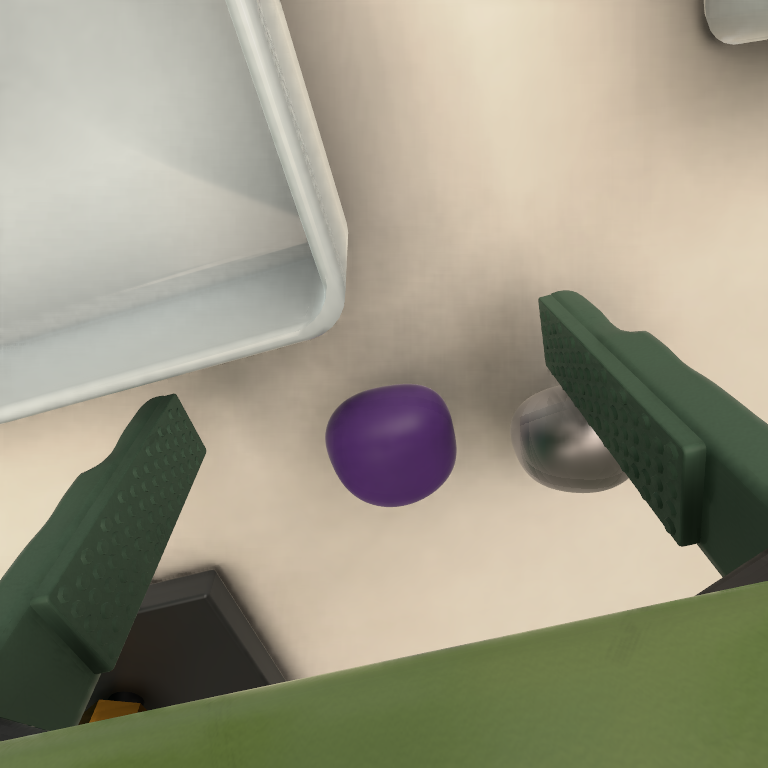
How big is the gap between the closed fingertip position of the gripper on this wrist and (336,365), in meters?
0.028

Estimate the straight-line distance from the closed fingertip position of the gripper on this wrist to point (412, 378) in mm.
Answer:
34

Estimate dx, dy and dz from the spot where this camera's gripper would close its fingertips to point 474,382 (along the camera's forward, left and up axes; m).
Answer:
(0.032, -0.038, -0.001)

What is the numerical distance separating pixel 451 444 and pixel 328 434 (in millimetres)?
35

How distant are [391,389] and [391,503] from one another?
0.033 metres

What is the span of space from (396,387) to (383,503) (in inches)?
1.34

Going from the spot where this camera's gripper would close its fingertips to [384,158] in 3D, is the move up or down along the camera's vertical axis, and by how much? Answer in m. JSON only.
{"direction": "up", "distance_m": 0.062}

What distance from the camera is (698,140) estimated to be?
143 mm

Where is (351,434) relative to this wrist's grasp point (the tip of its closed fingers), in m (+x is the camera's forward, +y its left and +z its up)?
(-0.011, 0.002, -0.015)

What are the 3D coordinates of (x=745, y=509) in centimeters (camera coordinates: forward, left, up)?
(7.0, -5.0, -1.7)

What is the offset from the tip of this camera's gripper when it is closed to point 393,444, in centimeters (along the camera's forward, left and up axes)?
(-1.3, -0.9, -1.7)

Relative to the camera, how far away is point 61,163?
0.134 meters

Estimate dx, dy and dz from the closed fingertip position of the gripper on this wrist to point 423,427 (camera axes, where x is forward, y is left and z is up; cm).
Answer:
(-1.2, -1.7, -1.3)

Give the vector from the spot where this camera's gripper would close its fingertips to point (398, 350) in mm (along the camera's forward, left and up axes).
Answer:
(24, -11, 10)

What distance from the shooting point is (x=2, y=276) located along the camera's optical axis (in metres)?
0.147

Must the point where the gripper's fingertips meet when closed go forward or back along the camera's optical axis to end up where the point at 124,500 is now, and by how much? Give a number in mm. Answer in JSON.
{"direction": "back", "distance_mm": 36}

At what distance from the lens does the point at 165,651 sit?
216 millimetres

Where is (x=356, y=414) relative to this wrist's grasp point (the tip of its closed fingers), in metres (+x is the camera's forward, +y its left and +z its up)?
(-0.011, 0.001, -0.010)

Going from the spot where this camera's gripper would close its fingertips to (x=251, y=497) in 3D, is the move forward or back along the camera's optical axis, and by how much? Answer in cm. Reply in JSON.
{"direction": "forward", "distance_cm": 5.2}

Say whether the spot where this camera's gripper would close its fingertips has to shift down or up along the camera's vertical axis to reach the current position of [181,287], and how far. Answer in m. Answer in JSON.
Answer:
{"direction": "up", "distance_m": 0.027}
